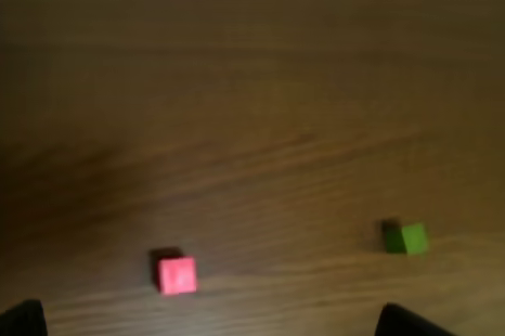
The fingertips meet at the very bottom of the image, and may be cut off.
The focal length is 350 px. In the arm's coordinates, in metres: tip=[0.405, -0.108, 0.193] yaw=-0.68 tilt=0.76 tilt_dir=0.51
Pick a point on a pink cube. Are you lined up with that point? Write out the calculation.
Pink cube: at (176, 268)
Spot straight below the gripper: (140, 289)
Offset right in the picture ~ 0.023 m
Offset up in the picture ~ 0.017 m
Picture right, in the arm's axes = (cos(yaw), sin(yaw)) = (cos(-0.68), sin(-0.68)) = (0.778, -0.629)
Picture up, in the arm's axes = (-sin(yaw), cos(yaw)) = (0.629, 0.778)
Move = offset right * picture right + offset up * picture up = 0.023 * (0.778, -0.629) + 0.017 * (0.629, 0.778) = (0.029, -0.001) m
Goal = tip + move = (0.405, -0.108) + (0.029, -0.001) = (0.434, -0.109) m
Distance to move = sqrt(0.029**2 + (-0.001)**2) = 0.029 m
Lined up (within 0.02 m)? 0.029 >= 0.02, so no
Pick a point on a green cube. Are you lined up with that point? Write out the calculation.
Green cube: at (404, 237)
Spot straight below the gripper: (140, 289)
Offset right in the picture ~ 0.243 m
Offset up in the picture ~ 0.051 m
Picture right, in the arm's axes = (cos(yaw), sin(yaw)) = (cos(-0.68), sin(-0.68)) = (0.778, -0.629)
Picture up, in the arm's axes = (-sin(yaw), cos(yaw)) = (0.629, 0.778)
Move = offset right * picture right + offset up * picture up = 0.243 * (0.778, -0.629) + 0.051 * (0.629, 0.778) = (0.221, -0.113) m
Goal = tip + move = (0.405, -0.108) + (0.221, -0.113) = (0.626, -0.221) m
Distance to move = sqrt(0.221**2 + (-0.113)**2) = 0.248 m
Lined up (within 0.02 m)? 0.248 >= 0.02, so no
